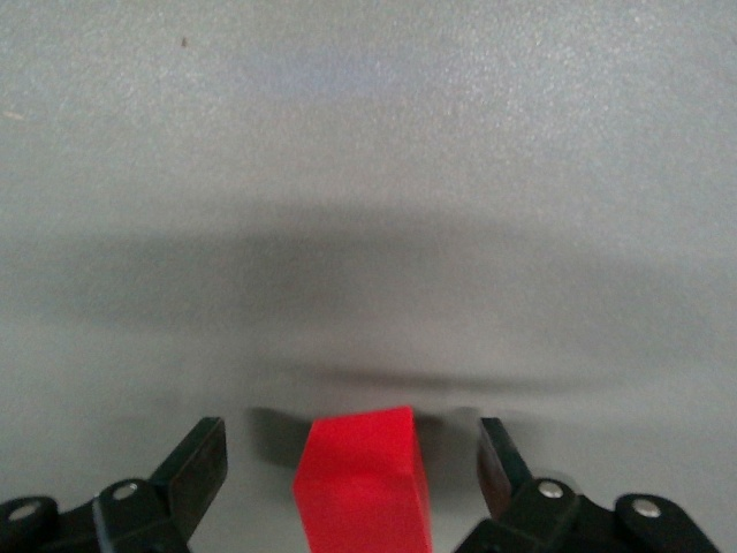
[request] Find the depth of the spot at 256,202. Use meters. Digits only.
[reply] 0.143
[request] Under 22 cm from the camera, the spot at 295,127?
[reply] Yes
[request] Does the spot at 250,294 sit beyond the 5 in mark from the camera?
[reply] Yes
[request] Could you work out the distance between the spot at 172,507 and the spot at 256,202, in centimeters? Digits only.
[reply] 9.0
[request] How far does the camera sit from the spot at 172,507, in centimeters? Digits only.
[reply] 11.4
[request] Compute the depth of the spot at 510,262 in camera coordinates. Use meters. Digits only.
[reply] 0.144
